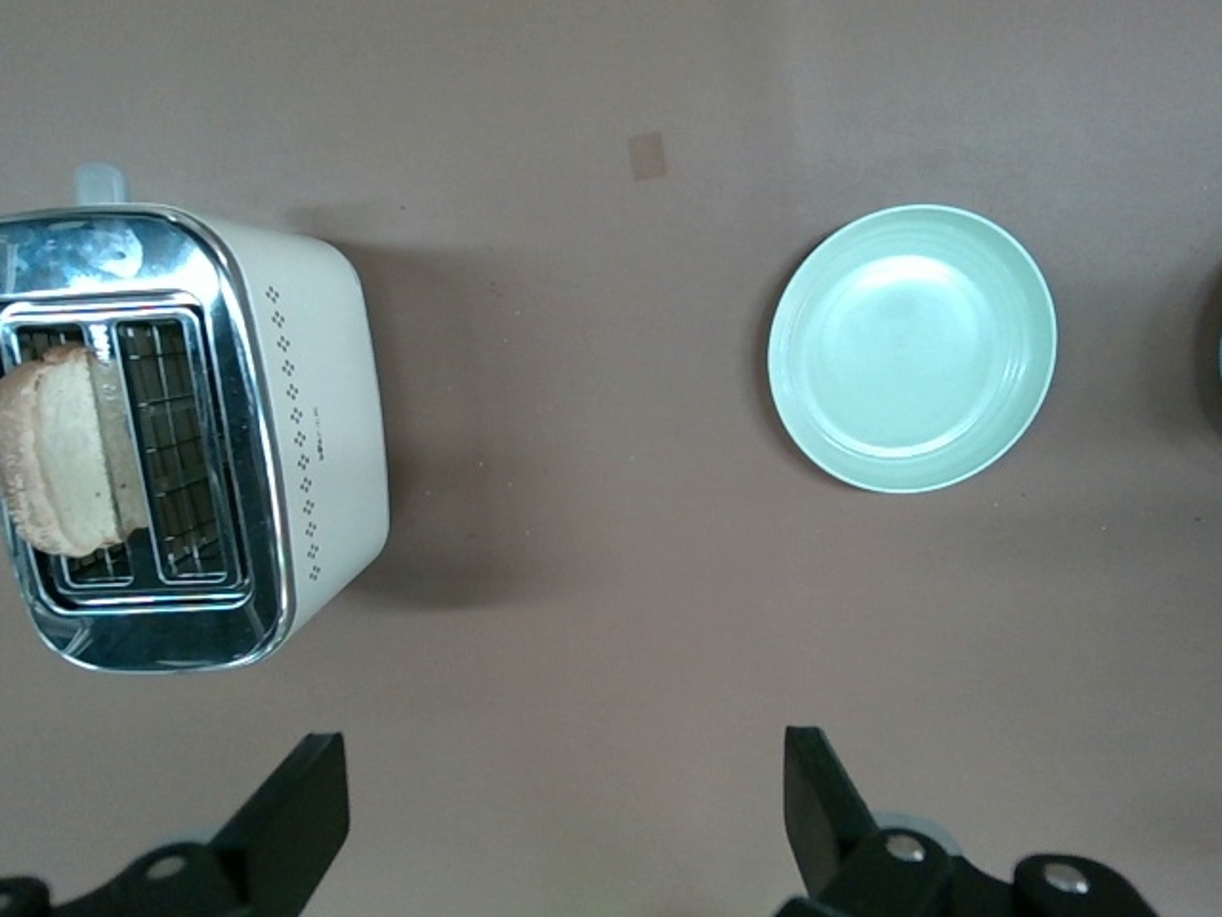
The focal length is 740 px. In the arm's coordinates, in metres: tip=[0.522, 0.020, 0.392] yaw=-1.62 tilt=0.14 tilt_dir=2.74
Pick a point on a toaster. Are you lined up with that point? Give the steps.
Toaster: at (231, 325)
Going straight down, the gripper lands at: (630, 431)
Gap right in the picture ≈ -0.191 m
Gap up in the picture ≈ 0.088 m
Picture right, in the arm's axes = (cos(yaw), sin(yaw)) = (cos(-1.62), sin(-1.62)) = (-0.049, -0.999)
Picture up, in the arm's axes = (-sin(yaw), cos(yaw)) = (0.999, -0.049)
Move = gap right × picture right + gap up × picture up = -0.191 × (-0.049, -0.999) + 0.088 × (0.999, -0.049) = (0.097, 0.186) m
Target = tip + move = (0.522, 0.020) + (0.097, 0.186) = (0.619, 0.206) m
Distance to move = √(0.097² + 0.186²) = 0.210 m
Lined up (within 0.02 m)? 0.210 ≥ 0.02, so no
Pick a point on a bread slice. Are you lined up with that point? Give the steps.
Bread slice: at (73, 501)
Going straight down, the gripper lands at: (630, 431)
Gap right in the picture ≈ -0.262 m
Gap up in the picture ≈ 0.006 m, ignoring height (the point only appears below the landing spot because of the viewpoint)
Picture right, in the arm's axes = (cos(yaw), sin(yaw)) = (cos(-1.62), sin(-1.62)) = (-0.049, -0.999)
Picture up, in the arm's axes = (-sin(yaw), cos(yaw)) = (0.999, -0.049)
Move = gap right × picture right + gap up × picture up = -0.262 × (-0.049, -0.999) + 0.006 × (0.999, -0.049) = (0.019, 0.261) m
Target = tip + move = (0.522, 0.020) + (0.019, 0.261) = (0.541, 0.281) m
Distance to move = √(0.019² + 0.261²) = 0.262 m
Lined up (within 0.02 m)? 0.262 ≥ 0.02, so no
